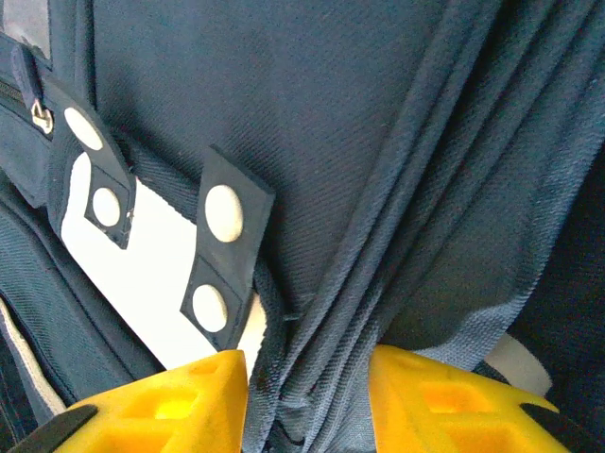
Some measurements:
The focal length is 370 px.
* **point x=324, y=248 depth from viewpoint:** 8 centimeters
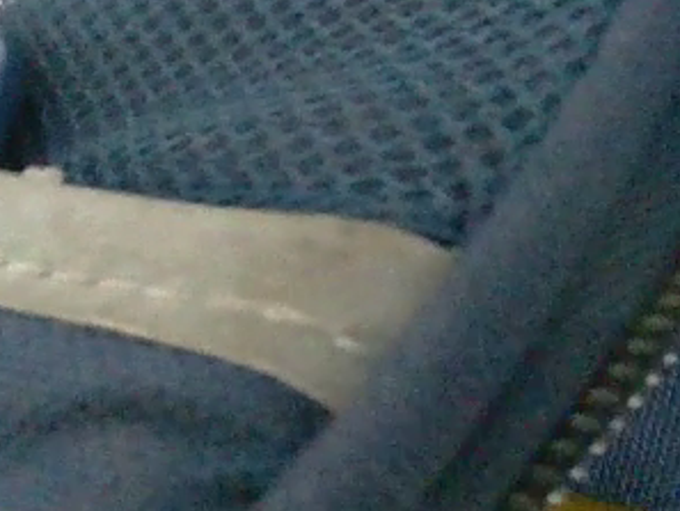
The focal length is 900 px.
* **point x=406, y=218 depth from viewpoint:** 6 centimeters
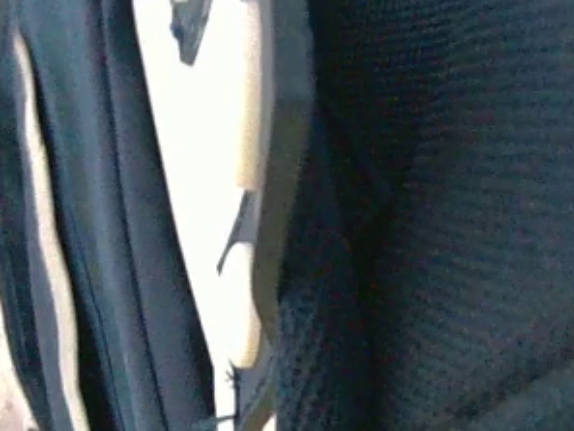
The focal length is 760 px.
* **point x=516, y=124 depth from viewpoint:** 8 centimeters
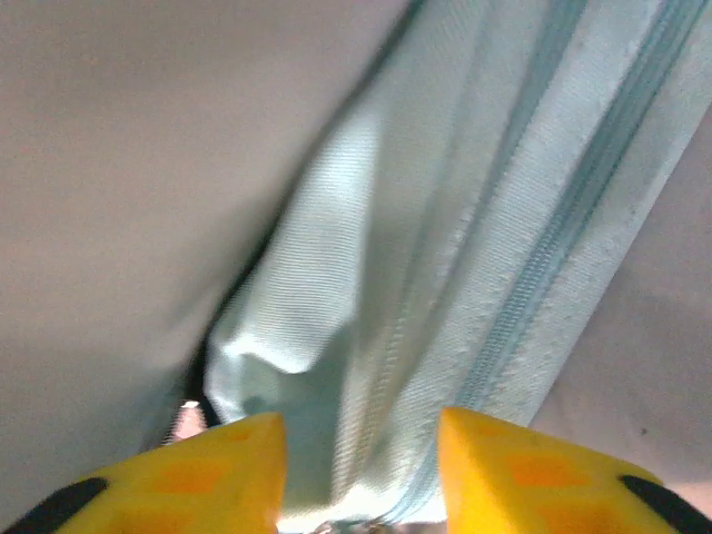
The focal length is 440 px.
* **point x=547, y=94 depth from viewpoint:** 10 centimeters
